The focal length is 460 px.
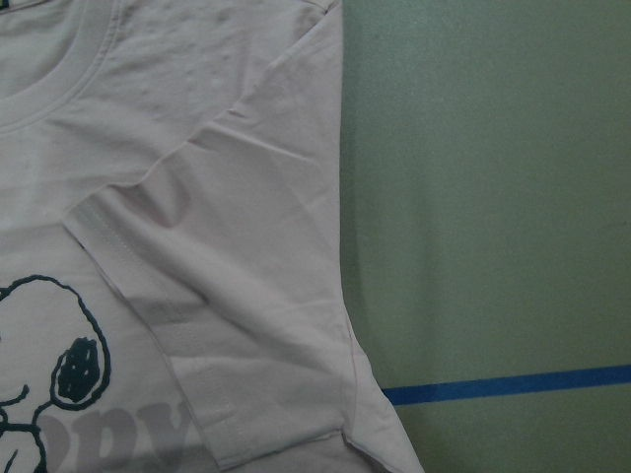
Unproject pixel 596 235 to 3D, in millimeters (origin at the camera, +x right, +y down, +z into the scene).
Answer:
(154, 0, 250)

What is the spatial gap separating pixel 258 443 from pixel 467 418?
11.5 centimetres

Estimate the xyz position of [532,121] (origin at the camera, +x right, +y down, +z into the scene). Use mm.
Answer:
(120, -63, 253)

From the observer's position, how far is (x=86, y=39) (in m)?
0.264

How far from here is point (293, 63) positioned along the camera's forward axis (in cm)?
25.9

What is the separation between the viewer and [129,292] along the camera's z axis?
0.257 m

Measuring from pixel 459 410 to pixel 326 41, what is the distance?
21.8cm

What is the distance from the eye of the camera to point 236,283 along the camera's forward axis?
0.253 metres

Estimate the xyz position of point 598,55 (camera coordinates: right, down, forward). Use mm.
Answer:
(157, -100, 252)

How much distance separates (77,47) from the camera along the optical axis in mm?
264

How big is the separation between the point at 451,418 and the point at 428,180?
0.131 meters

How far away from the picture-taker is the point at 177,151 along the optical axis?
26.0cm

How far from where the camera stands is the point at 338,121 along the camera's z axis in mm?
256

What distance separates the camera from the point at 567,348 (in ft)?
0.814

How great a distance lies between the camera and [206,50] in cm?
26.1

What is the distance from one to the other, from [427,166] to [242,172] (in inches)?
4.10

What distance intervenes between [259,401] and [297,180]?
12.4 centimetres

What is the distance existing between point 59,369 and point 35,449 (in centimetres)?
4.8
